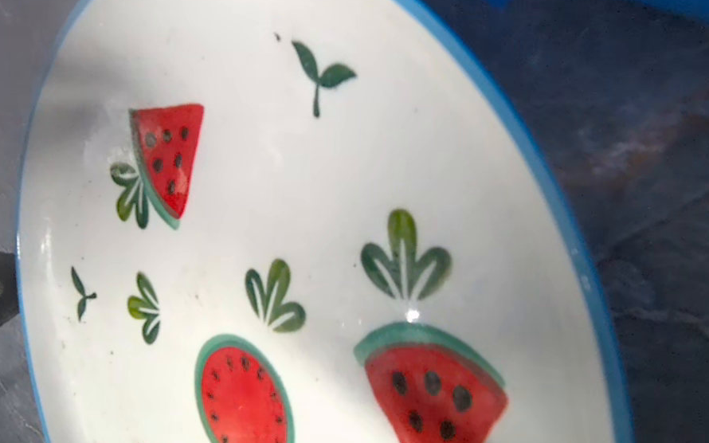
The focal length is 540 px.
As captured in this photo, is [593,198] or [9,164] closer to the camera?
[593,198]

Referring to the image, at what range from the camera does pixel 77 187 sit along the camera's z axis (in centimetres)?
18.0

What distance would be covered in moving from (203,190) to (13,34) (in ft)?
0.585

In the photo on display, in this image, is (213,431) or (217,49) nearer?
(217,49)

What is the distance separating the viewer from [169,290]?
16.3cm

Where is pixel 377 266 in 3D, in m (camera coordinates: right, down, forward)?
(0.005, 0.009, 0.116)

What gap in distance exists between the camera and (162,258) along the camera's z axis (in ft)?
0.537

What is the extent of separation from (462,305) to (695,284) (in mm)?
45

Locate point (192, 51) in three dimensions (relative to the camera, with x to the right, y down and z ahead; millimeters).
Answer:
(-41, -40, 138)

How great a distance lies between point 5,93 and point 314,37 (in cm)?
22.7

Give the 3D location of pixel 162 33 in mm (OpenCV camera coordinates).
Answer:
(-50, -45, 141)

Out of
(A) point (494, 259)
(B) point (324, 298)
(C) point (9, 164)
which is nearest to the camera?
(A) point (494, 259)

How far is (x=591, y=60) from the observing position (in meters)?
0.114

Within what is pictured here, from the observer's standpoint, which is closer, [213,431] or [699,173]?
[699,173]

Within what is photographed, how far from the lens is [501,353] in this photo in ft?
0.323

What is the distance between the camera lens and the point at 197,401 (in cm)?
16.1

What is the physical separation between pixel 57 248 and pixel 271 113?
0.111 meters

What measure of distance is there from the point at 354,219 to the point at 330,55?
3.2 centimetres

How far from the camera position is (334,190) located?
0.394 feet

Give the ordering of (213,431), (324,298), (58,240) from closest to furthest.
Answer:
(324,298), (213,431), (58,240)

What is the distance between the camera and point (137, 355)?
17.8 centimetres

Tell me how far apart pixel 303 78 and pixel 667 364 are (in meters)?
0.093

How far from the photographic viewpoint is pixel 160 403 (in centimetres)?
17.3
